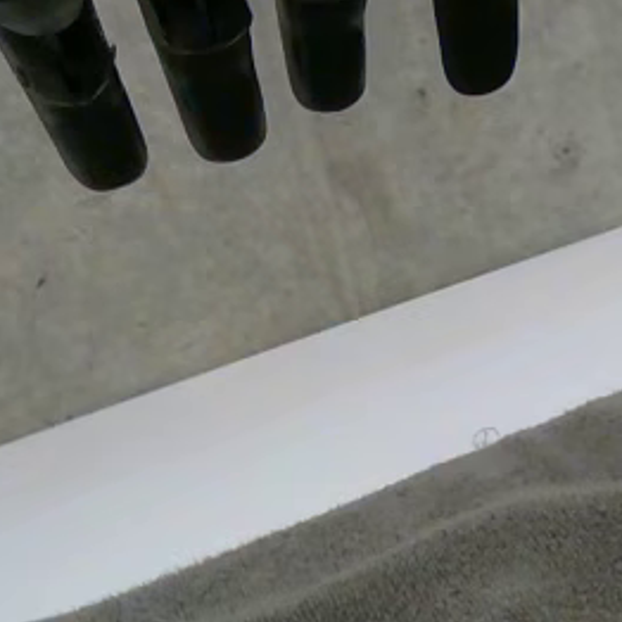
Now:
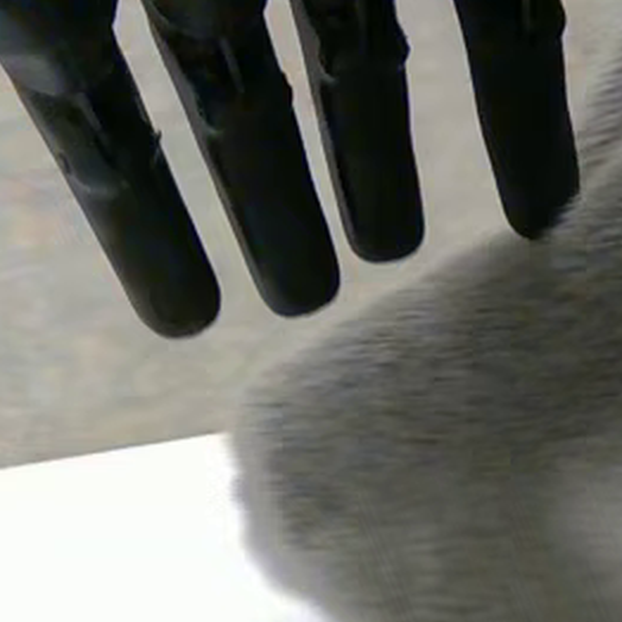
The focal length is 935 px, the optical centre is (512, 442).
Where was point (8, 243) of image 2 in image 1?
out of view
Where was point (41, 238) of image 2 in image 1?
out of view
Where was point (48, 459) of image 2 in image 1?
out of view
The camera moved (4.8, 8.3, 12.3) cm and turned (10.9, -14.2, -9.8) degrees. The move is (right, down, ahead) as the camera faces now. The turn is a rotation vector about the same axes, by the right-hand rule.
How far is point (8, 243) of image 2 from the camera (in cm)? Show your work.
Same point in image 1: out of view, so can't triangulate
Estimated depth ≈ 57.6 cm
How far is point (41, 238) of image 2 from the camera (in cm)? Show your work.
Same point in image 1: out of view, so can't triangulate
Estimated depth ≈ 57.9 cm
